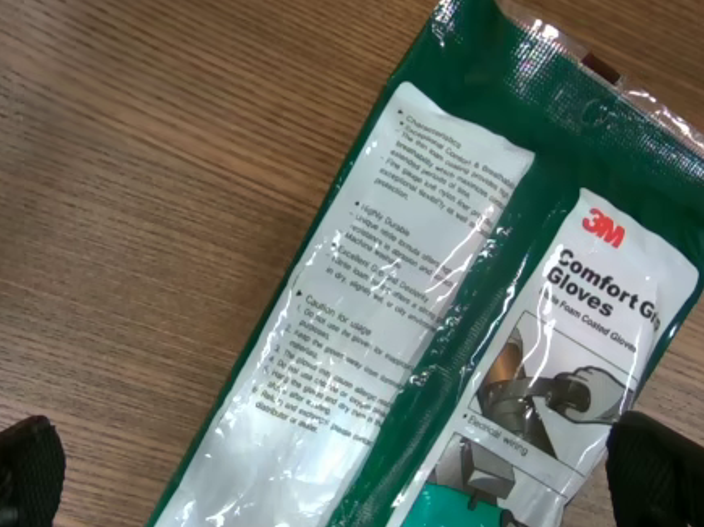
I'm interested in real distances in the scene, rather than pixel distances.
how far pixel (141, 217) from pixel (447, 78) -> around 10.9 centimeters
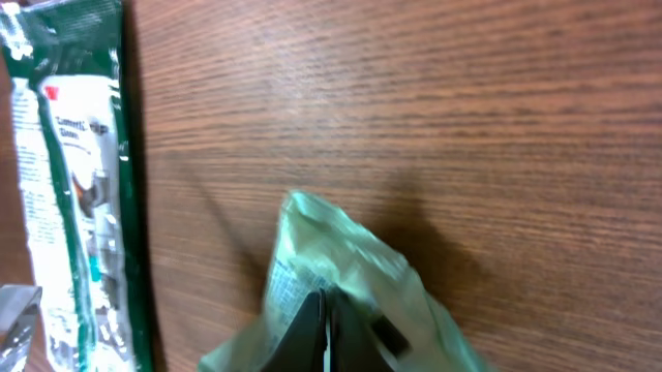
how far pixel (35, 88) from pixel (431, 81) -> around 22.9 centimeters
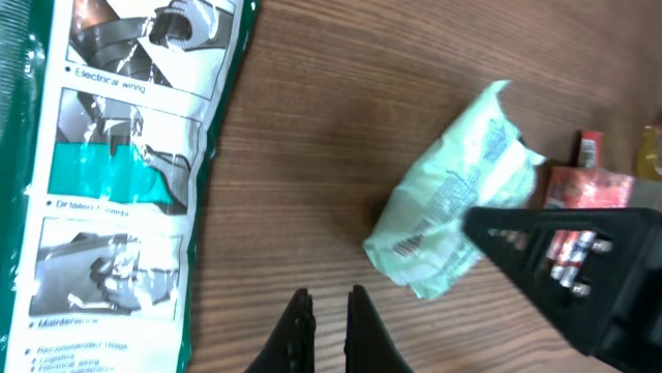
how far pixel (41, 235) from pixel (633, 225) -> around 22.8 centimeters
